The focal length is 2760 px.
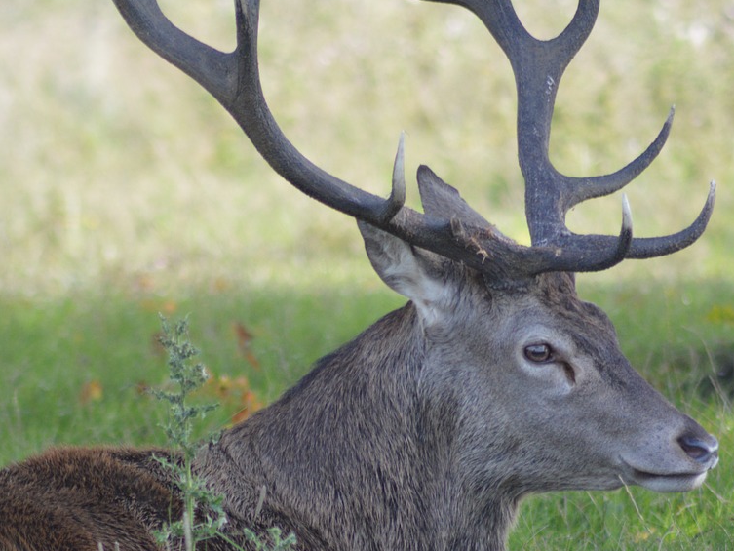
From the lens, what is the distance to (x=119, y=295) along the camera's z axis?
16034 mm

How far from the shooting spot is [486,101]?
22869 millimetres

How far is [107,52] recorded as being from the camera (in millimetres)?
23766

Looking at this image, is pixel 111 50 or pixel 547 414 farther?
pixel 111 50

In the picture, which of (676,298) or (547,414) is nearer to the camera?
(547,414)

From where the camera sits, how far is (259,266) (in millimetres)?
17683

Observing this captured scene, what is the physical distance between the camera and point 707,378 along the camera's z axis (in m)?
11.5

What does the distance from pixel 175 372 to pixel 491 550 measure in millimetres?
1722

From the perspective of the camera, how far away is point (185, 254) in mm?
18195

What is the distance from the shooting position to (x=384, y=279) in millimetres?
7880

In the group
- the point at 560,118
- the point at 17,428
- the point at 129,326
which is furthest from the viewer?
the point at 560,118

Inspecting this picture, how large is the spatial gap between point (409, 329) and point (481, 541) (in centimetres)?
66

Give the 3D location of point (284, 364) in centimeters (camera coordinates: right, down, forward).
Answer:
(-37, 40, 1227)

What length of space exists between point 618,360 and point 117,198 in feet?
41.3

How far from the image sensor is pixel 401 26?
81.1 ft

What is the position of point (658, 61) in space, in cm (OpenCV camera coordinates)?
(250, -183, 2365)

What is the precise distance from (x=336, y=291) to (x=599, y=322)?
8285 mm

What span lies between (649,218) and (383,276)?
11.8 meters

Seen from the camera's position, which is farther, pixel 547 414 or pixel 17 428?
pixel 17 428

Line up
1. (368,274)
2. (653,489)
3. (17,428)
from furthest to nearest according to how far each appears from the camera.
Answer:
(368,274), (17,428), (653,489)

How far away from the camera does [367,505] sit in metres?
7.64

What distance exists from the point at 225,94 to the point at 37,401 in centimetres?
400

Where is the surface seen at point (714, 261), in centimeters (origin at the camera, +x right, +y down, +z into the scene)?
(220, -9, 1748)
